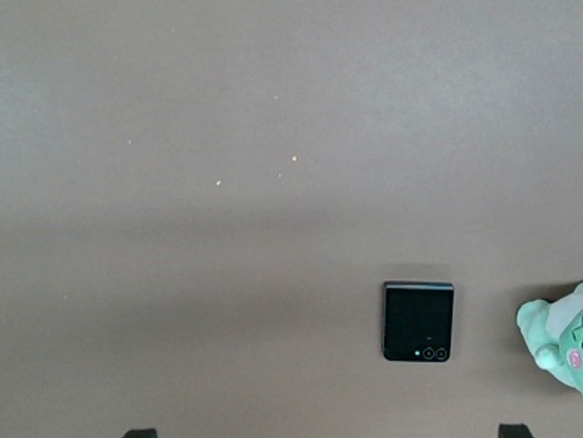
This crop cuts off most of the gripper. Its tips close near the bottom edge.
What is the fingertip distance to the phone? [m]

About 0.436 m straight-line.

